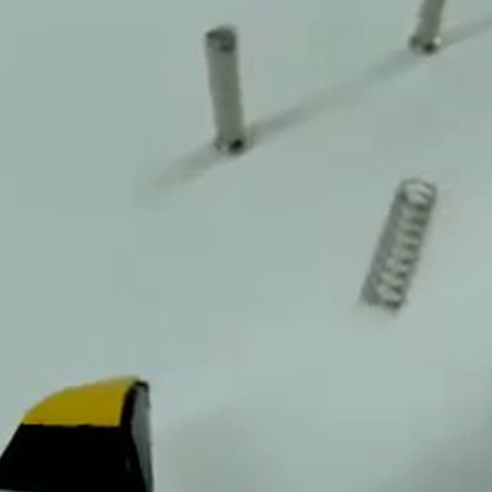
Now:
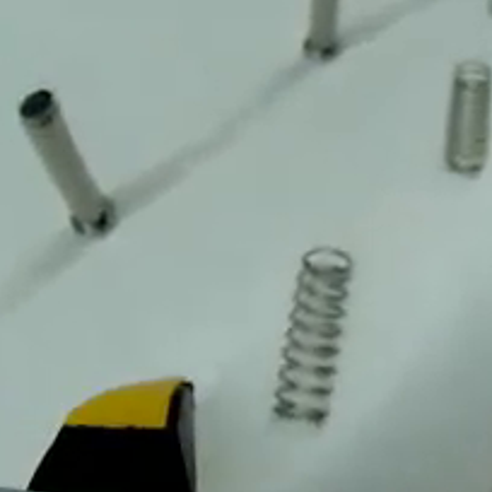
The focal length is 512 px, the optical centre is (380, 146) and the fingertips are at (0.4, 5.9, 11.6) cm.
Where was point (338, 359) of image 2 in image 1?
[415, 269]
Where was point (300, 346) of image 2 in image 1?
[388, 253]
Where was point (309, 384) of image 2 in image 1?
[391, 283]
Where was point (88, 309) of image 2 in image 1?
[219, 209]
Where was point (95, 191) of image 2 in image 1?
[240, 119]
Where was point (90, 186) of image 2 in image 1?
[238, 113]
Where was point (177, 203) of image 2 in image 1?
[301, 141]
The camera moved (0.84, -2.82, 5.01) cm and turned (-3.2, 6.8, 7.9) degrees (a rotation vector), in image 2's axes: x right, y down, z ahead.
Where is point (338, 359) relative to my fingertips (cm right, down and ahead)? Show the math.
In image 1: (415, 269)
Lens distortion: too large to triangulate
Depth by eye: about 14.2 cm
Right of the camera: about -1.2 cm
Down from the camera: about 6.3 cm
From the fingertips = (right, down, depth) - fingertips = (-1.2, 6.3, 14.2) - (0.4, 5.9, 11.6) = (-1.6, 0.4, 2.6) cm
Would the fingertips close on that exact spot? no
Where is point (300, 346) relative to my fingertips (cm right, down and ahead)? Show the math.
In image 1: (388, 253)
Lens distortion: too large to triangulate
Depth by eye: about 14.3 cm
Right of the camera: about -2.4 cm
Down from the camera: about 6.0 cm
From the fingertips = (right, down, depth) - fingertips = (-2.4, 6.0, 14.3) - (0.4, 5.9, 11.6) = (-2.8, 0.1, 2.7) cm
Would the fingertips close on that exact spot? no
